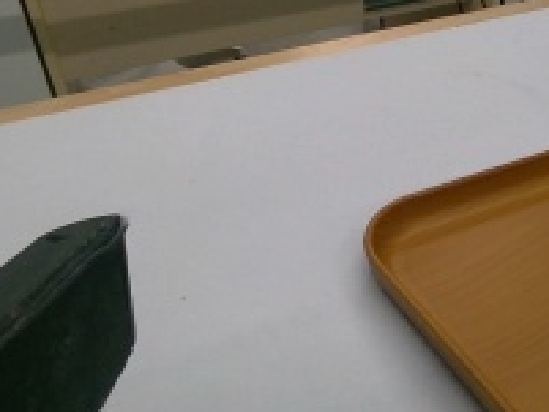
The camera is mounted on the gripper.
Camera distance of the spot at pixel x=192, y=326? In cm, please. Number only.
21.1

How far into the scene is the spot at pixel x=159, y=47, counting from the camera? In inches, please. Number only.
55.7

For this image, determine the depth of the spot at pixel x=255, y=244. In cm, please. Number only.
24.7

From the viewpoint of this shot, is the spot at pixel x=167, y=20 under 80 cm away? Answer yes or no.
no

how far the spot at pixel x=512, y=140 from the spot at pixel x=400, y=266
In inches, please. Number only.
4.8

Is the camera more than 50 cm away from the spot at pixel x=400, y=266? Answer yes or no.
no

